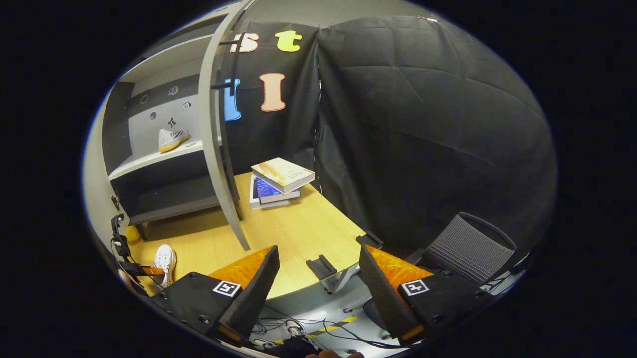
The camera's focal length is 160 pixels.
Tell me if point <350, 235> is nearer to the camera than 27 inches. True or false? True.
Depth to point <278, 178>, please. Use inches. 24.5 inches.
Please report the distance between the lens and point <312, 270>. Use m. 0.398 meters.
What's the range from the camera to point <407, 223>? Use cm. 74.4 centimeters.
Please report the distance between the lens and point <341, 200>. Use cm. 103.6 centimeters.
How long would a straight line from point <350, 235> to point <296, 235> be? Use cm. 18.8 centimeters.
